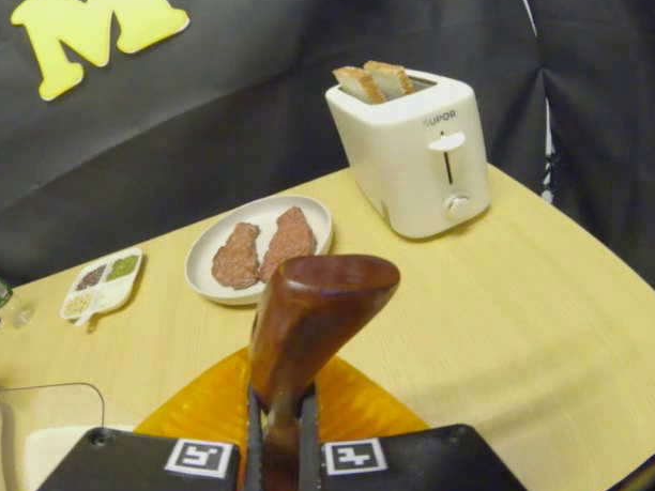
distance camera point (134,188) That's 24in.
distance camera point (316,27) That's 20in.
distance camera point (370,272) That's 3in.
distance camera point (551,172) That's 32in.
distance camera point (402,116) That's 11in.
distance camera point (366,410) That's 4in.
